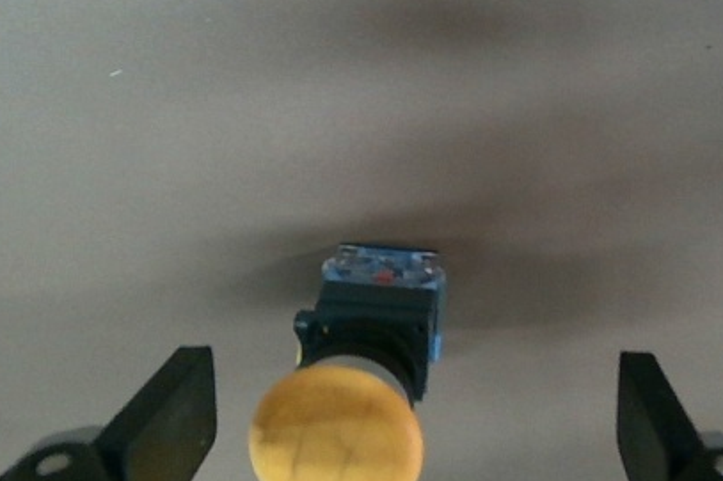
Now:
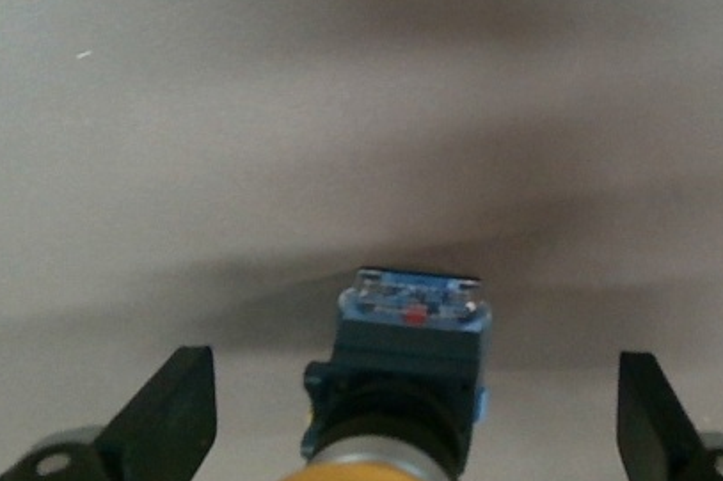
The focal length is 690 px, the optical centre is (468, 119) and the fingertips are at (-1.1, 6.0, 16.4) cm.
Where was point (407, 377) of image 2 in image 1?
[377, 321]
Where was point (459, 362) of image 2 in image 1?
[419, 311]
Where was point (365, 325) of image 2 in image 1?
[343, 284]
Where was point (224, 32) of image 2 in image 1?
[228, 54]
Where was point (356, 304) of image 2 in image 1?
[336, 270]
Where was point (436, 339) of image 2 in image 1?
[401, 294]
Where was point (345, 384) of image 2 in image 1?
[327, 328]
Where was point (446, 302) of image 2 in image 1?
[409, 268]
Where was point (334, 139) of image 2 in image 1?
[318, 138]
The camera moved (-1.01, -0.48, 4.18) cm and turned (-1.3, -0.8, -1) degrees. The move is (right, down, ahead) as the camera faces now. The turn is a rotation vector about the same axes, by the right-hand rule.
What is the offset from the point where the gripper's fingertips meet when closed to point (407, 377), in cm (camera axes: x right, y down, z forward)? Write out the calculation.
In image 1: (377, 321)
Lens distortion: small
Without the rotation = (377, 321) rotated by (1.3, 0.8, 1) degrees = (384, 302)
Shift in y = 302 − 377 = -75 px
Pixels from centre = 302 − 119 = 183 px
Depth = (focal length × move down − pixels from centre × move ahead) / shift = (690 × (-0.48) − 183 × 4.18) / (-75) = (-331.2 − 764.94) / (-75) = -1096.14 / (-75) = 14.6 cm
Right of the camera = (x − centre x) × depth / focal length = (407 − 468) × 14.6 / 690 = -1.3 cm
Down from the camera = (y − centre y) × depth / focal length = (377 − 119) × 14.6 / 690 = 5.5 cm
Offset = (right, down, depth) − fingertips = (-1.3, 5.5, 14.6) − (-1.1, 6.0, 16.4) = (-0.2, -0.5, -1.8) cm
If I closed now, would that point be between the fingertips? yes
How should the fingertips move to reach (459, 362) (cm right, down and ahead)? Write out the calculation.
In image 1: (419, 311)
Lens distortion: small
Without the rotation = (419, 311) rotated by (1.3, 0.8, 1) degrees = (426, 293)
Shift in y = 293 − 362 = -69 px
Pixels from centre = 293 − 119 = 174 px
Depth = (focal length × move down − pixels from centre × move ahead) / shift = (690 × (-0.48) − 174 × 4.18) / (-69) = (-331.2 − 727.32) / (-69) = -1058.52 / (-69) = 15.3 cm
Right of the camera = (x − centre x) × depth / focal length = (459 − 468) × 15.3 / 690 = -0.2 cm
Down from the camera = (y − centre y) × depth / focal length = (362 − 119) × 15.3 / 690 = 5.4 cm
Offset = (right, down, depth) − fingertips = (-0.2, 5.4, 15.3) − (-1.1, 6.0, 16.4) = (0.9, -0.6, -1.1) cm
If I closed now, would that point be between the fingertips? yes
